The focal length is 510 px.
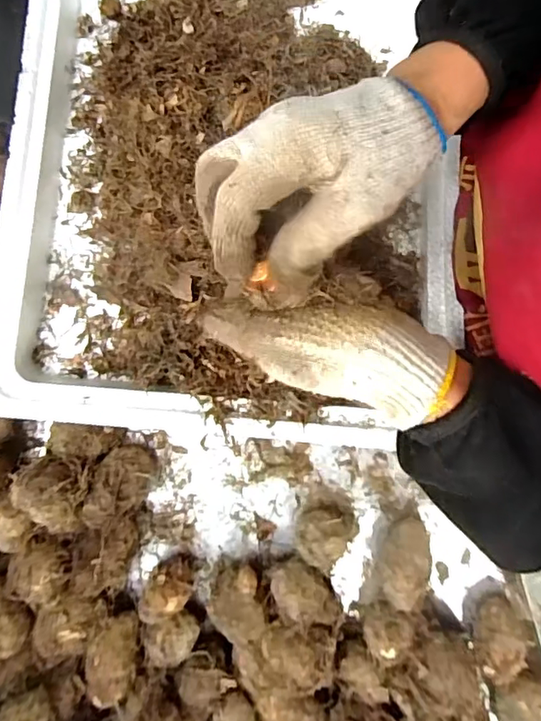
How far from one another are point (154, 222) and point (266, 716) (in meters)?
0.373

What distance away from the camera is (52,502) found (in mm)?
432

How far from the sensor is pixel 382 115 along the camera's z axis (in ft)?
0.736

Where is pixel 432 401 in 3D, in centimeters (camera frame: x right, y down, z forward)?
(8.0, 1.3, 27.3)

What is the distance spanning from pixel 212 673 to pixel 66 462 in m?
0.188

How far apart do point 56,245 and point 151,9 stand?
23.8 centimetres

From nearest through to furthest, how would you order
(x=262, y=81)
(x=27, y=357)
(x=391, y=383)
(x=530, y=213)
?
1. (x=530, y=213)
2. (x=391, y=383)
3. (x=262, y=81)
4. (x=27, y=357)

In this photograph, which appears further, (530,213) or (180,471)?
(180,471)

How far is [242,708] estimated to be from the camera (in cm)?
47.6

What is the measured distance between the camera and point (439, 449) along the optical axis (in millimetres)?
286

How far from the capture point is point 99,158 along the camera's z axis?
42.5 cm

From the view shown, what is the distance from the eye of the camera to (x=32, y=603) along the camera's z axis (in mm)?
457

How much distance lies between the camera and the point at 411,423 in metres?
0.284

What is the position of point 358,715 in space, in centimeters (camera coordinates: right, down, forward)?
(6.3, 23.7, 48.2)

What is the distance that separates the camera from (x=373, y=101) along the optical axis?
0.227 meters

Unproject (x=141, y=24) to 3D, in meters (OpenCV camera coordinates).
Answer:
(-0.121, -0.308, 0.399)

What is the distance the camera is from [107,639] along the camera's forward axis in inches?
18.80

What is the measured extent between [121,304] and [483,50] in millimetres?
342

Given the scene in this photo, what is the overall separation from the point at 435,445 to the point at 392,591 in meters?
0.225

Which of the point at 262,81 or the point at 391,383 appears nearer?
the point at 391,383

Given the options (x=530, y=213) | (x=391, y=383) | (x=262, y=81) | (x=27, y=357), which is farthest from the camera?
(x=27, y=357)

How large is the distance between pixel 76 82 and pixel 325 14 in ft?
0.809

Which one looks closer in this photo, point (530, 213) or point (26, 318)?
point (530, 213)
